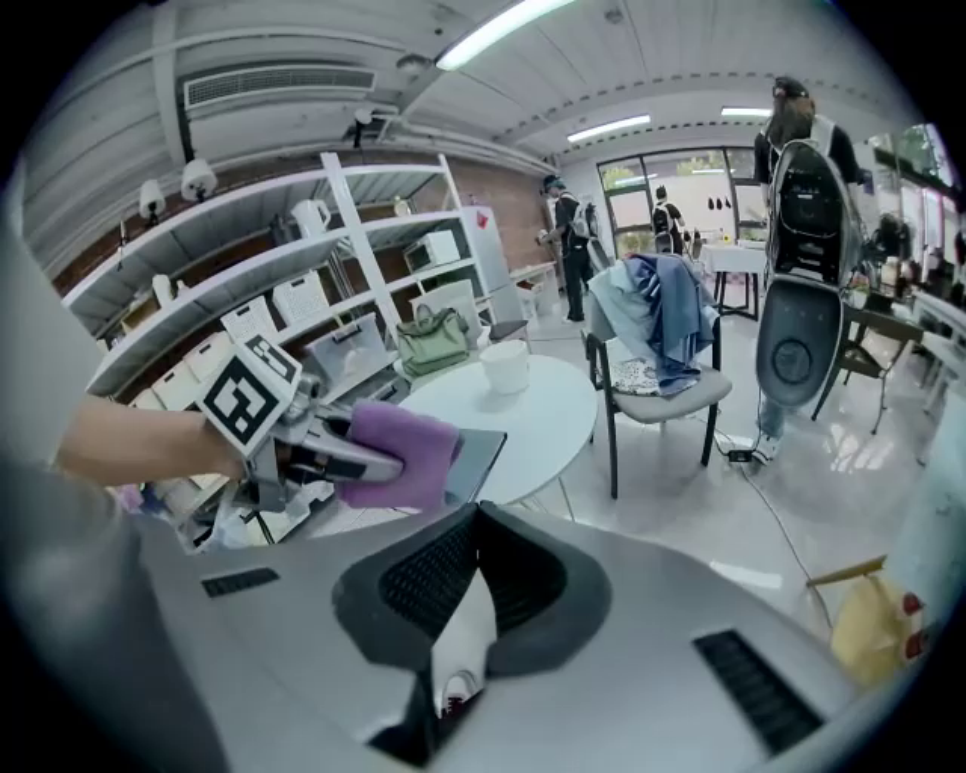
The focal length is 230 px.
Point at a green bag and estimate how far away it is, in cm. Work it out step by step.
Pixel: (432, 340)
Endpoints: (398, 349), (467, 324)
Apparent size = √((467 − 398)² + (349 − 324)²) = 73 px
True size ≈ 47.6 cm
Depth = focal length × true size ÷ apparent size = 230 × 47.6 ÷ 73 = 150.0 cm
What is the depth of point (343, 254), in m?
1.530
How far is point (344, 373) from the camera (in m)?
1.257
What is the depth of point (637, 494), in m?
0.786
